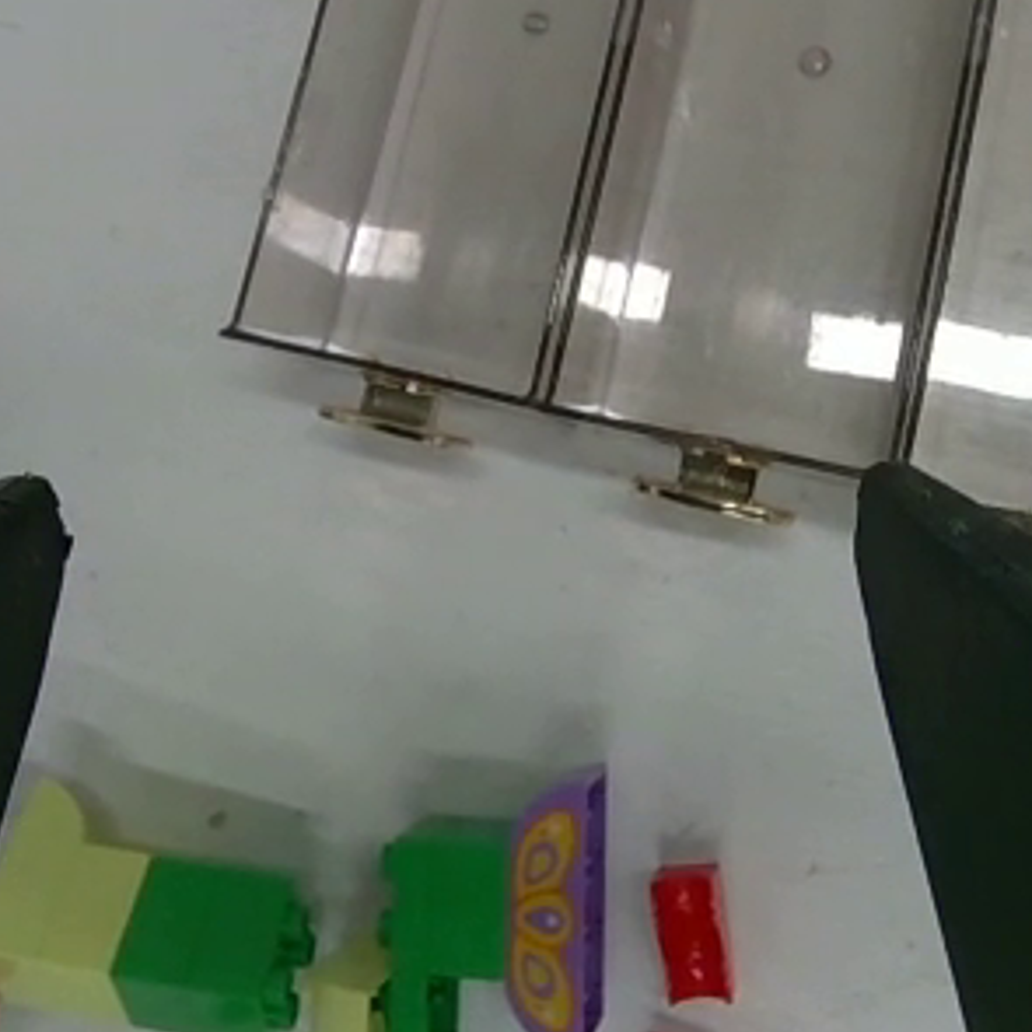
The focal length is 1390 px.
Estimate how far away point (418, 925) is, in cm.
33.5
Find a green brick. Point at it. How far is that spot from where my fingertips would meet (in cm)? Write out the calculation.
Where the fingertips would meet: pixel (455, 500), depth ≈ 14.9 cm
Green brick: pixel (222, 939), depth ≈ 34.0 cm
Forward = object depth − fingertip depth = 34.0 − 14.9 = 19.1 cm
Right of the fingertips ≈ -6.5 cm
Down from the fingertips ≈ 13.4 cm
Straight-line distance = √(forward² + right² + down²) = √(19.1² + (-6.5)² + 13.4²) = 24.2 cm
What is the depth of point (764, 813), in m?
0.350
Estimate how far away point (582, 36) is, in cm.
39.3
